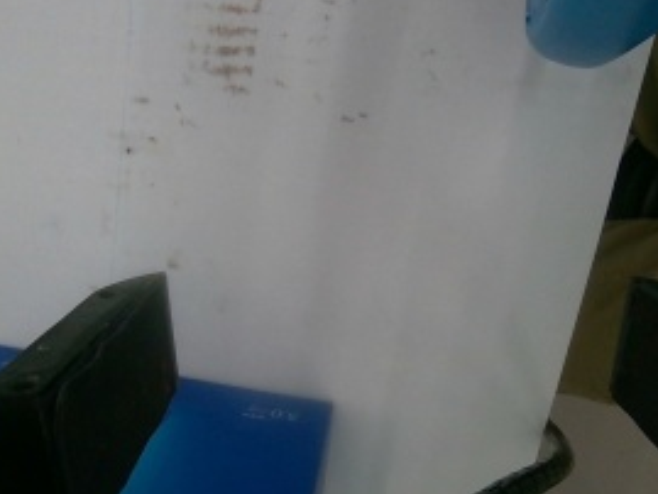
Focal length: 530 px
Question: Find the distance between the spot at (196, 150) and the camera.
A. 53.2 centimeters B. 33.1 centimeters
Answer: B

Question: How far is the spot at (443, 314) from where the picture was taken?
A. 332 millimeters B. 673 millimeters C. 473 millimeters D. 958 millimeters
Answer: A

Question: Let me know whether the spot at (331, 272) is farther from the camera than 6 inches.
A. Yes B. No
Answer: A

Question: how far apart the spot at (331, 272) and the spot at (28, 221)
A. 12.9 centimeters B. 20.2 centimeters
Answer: B

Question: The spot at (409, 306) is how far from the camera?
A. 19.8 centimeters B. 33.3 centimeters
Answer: B

